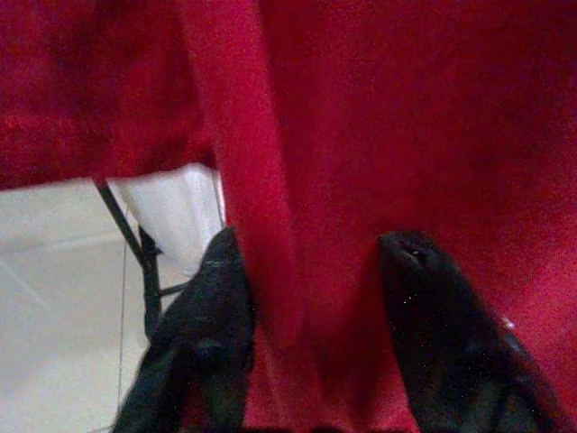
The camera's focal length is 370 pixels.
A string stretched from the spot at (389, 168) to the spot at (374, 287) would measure 3 cm.
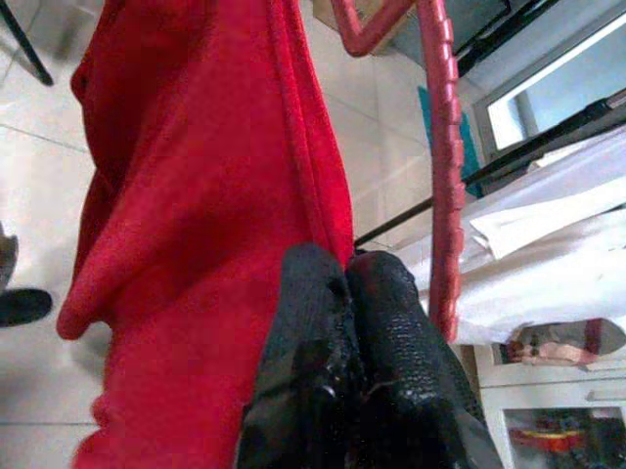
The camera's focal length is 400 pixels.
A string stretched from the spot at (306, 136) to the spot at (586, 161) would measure 75 cm.
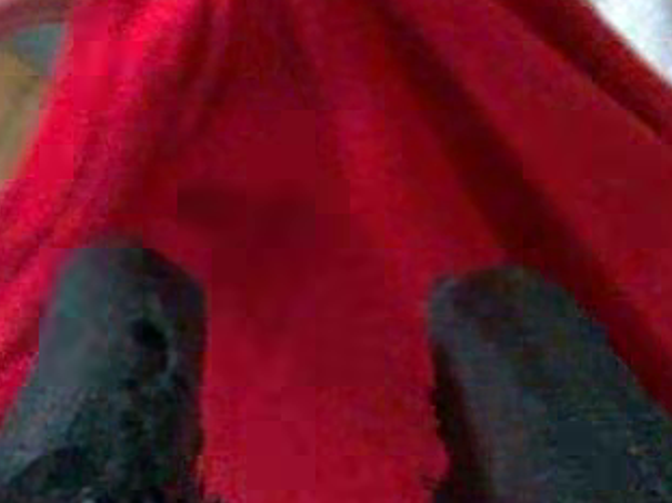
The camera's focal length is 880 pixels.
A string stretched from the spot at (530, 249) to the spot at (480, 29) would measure 4 cm.
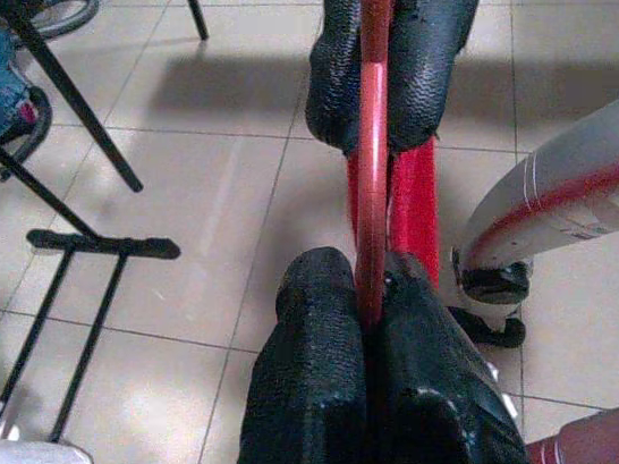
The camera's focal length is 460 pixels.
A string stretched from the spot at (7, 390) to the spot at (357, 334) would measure 108 cm.
